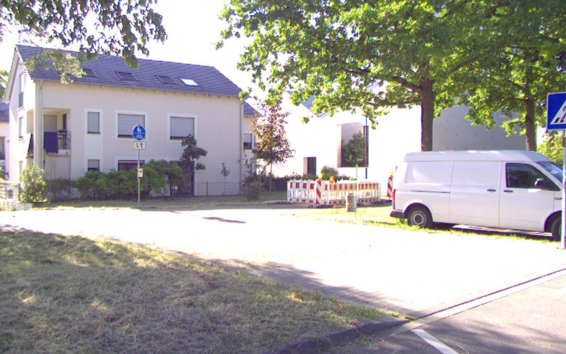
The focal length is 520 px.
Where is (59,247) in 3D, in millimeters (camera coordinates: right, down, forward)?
(-3877, 1186, 8559)

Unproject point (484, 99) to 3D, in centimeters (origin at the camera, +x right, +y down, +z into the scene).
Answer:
(950, -359, 2717)

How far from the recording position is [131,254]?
827 cm

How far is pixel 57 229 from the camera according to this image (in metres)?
12.1

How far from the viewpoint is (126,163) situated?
106ft

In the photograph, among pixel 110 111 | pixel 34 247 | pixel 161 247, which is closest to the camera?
pixel 34 247

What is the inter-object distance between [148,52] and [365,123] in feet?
169

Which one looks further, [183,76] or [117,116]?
[183,76]

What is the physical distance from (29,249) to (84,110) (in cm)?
2410

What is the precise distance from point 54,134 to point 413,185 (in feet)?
72.6

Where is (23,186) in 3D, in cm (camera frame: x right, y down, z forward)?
(-1404, 53, 2644)

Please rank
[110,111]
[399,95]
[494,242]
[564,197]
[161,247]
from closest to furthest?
[161,247] → [494,242] → [564,197] → [399,95] → [110,111]

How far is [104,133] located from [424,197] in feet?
72.5

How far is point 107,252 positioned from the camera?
8.32 metres

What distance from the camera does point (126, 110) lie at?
32.0 meters

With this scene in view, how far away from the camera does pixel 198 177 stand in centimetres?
3527

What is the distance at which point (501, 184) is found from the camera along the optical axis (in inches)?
541

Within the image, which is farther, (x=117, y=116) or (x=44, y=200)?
(x=117, y=116)

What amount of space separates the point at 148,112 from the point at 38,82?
720 cm

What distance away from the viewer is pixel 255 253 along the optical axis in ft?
31.6

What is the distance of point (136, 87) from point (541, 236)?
25.6 meters

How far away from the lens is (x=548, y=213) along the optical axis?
42.8 ft

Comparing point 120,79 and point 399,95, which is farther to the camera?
point 120,79
